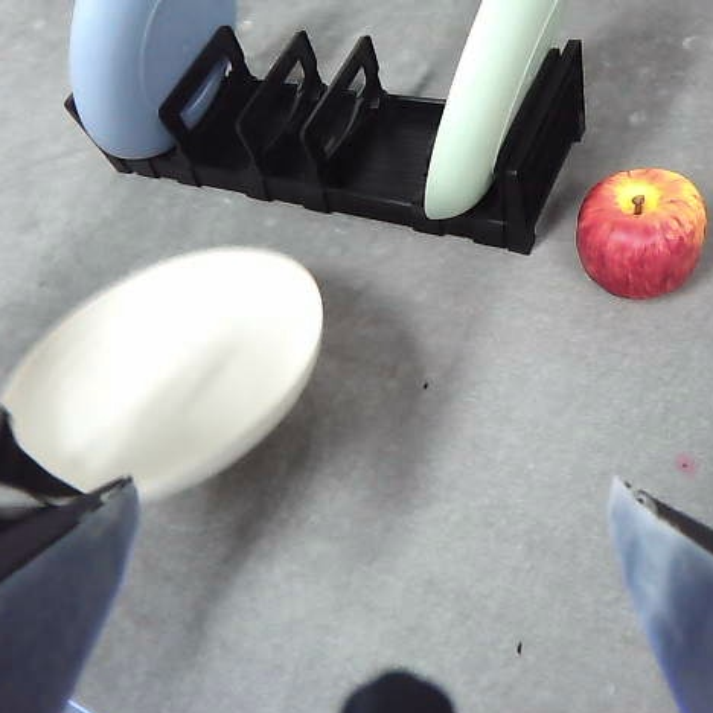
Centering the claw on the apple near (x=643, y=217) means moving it 14.1 cm right and 1.0 cm up.
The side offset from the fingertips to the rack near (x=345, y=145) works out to 3.4 cm left.
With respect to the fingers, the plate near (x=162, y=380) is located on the left.
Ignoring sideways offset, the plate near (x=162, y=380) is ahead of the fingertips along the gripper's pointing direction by 30.6 cm.
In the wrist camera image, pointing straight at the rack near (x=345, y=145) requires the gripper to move up.
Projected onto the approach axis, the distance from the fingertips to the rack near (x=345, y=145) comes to 44.4 cm.
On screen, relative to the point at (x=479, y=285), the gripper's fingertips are lower.
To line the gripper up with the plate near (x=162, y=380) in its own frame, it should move 15.0 cm left and 10.3 cm down.
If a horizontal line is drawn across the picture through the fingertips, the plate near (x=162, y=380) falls above it.
